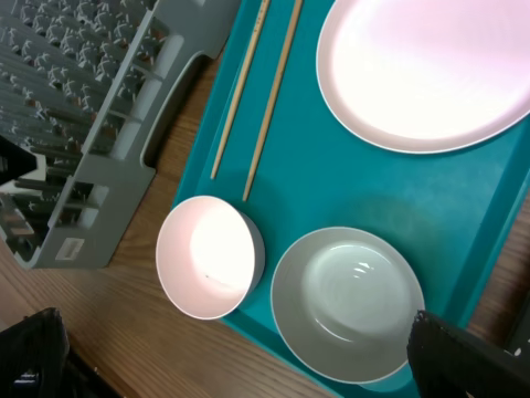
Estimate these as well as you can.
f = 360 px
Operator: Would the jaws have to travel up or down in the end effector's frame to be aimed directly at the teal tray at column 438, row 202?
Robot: It's down.
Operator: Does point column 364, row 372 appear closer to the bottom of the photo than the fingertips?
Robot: Yes.
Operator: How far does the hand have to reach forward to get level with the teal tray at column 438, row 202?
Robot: Looks like 195 mm.
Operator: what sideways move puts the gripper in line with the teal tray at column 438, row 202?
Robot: 167 mm to the right, roughly.
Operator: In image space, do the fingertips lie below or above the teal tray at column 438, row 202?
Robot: The fingertips appear below the teal tray at column 438, row 202 in the 2D image.
